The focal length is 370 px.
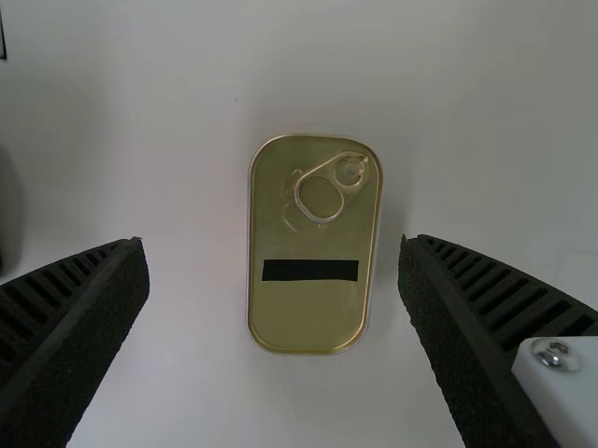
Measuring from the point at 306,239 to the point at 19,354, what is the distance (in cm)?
10.9

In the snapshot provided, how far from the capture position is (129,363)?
0.224m

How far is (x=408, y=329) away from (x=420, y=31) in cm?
17.0

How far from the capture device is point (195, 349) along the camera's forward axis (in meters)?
0.225

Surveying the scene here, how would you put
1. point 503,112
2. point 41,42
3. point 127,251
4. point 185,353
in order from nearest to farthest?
1. point 127,251
2. point 41,42
3. point 503,112
4. point 185,353

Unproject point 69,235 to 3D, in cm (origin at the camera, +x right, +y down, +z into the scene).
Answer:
(-12.7, 0.7, 20.1)

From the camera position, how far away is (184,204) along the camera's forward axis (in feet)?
0.657

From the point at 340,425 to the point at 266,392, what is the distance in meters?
0.057

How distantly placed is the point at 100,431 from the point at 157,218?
0.490 feet

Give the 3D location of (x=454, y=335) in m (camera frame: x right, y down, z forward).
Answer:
(0.033, 0.024, 0.077)

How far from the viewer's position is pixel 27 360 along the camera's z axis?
0.065m

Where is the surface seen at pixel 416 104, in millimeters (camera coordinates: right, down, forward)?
(61, -63, 192)

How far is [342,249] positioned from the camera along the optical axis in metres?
0.161

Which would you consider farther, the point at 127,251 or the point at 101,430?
the point at 101,430

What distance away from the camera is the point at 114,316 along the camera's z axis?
93mm

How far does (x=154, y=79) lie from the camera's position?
0.182m

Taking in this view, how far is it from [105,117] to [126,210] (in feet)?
0.162

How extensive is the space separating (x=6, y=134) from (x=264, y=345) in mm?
168

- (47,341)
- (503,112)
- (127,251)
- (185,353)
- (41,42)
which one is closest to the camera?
(47,341)

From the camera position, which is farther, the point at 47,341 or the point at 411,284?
the point at 411,284

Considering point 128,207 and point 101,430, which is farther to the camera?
point 101,430

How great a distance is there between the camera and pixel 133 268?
0.106 metres

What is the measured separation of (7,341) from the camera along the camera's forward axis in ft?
0.224
